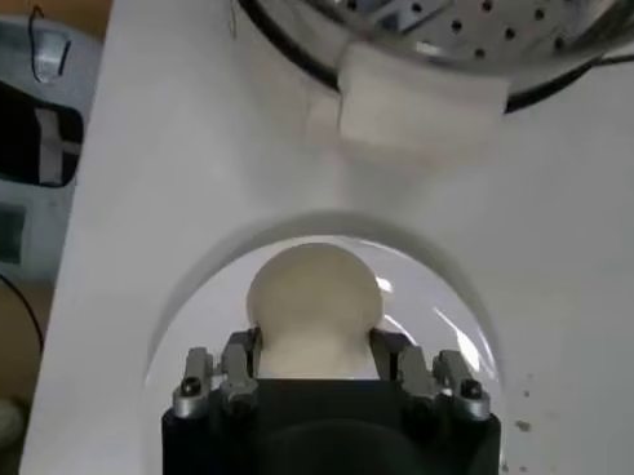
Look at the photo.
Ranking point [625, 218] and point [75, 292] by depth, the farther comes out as point [625, 218].
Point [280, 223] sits 0.390 m from the camera.
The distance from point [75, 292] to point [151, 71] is 0.214 m.
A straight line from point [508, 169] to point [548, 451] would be 0.268 m long.
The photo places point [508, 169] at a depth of 0.421 m.
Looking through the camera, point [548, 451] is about 0.402 m away.
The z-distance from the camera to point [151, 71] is 0.389 m.
